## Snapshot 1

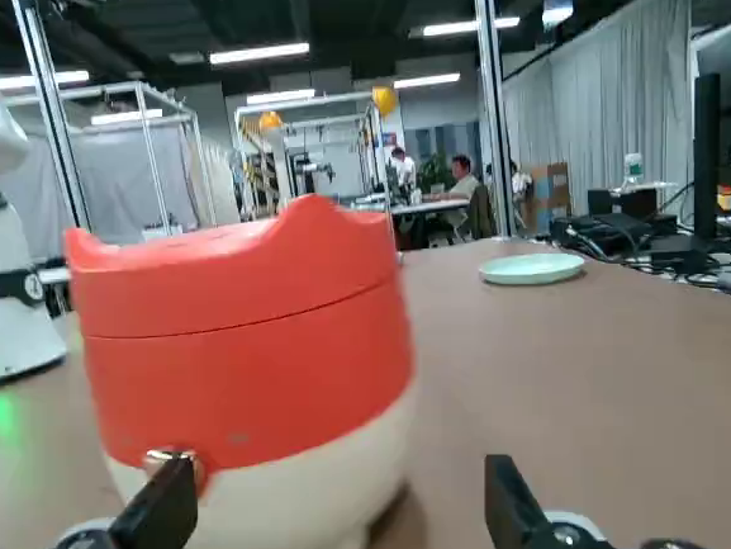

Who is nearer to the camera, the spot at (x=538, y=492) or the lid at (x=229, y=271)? The lid at (x=229, y=271) sits closer.
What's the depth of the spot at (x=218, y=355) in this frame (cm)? The spot at (x=218, y=355) sits about 19.5 cm away.
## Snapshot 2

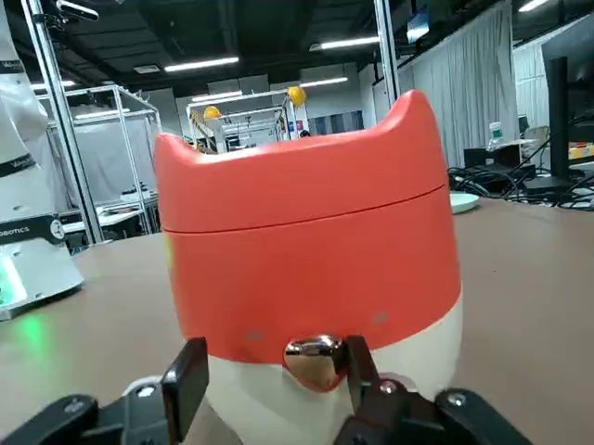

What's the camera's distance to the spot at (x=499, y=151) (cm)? 111.3 cm or so.
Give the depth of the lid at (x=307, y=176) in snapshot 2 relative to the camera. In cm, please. The camera is 14.3 cm from the lid at (x=307, y=176) in snapshot 2.
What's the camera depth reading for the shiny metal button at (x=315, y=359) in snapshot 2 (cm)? 15.1 cm, roughly.
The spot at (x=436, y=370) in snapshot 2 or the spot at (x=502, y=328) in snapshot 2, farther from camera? It would be the spot at (x=502, y=328) in snapshot 2.
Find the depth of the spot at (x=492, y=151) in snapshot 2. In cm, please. Estimated at 113.1 cm.
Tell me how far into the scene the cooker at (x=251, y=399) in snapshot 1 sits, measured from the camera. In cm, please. The depth is 20.0 cm.
